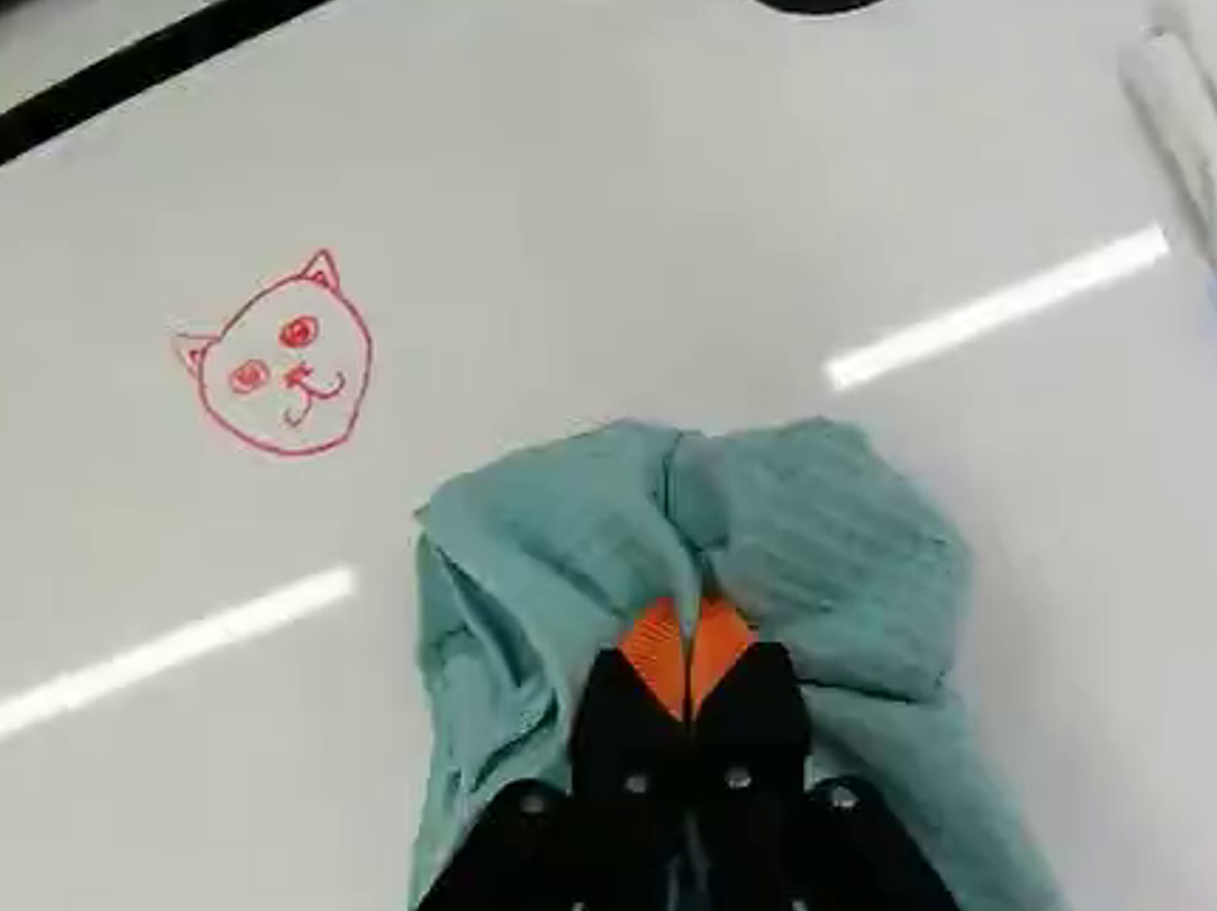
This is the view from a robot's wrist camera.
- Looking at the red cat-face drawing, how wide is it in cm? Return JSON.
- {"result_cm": 7.1}
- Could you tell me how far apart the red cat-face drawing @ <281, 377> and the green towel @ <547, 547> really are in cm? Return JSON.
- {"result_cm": 15.9}
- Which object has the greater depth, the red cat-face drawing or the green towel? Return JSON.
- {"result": "red cat-face drawing"}
